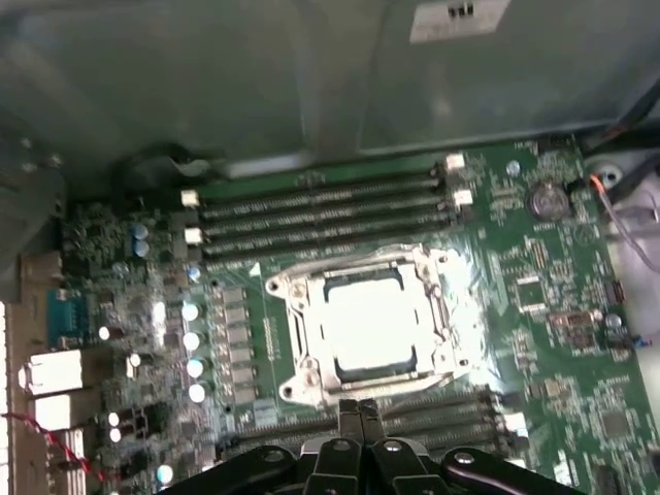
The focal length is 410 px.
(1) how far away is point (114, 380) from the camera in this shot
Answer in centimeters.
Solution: 21.1cm
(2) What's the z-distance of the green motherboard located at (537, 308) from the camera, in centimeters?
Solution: 22.4cm
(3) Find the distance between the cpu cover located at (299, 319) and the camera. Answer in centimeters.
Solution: 21.4cm
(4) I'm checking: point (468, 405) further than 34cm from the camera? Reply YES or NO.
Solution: NO
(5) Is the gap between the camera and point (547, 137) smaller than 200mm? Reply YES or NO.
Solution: NO
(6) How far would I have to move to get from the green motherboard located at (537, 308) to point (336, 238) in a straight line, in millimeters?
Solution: 117mm
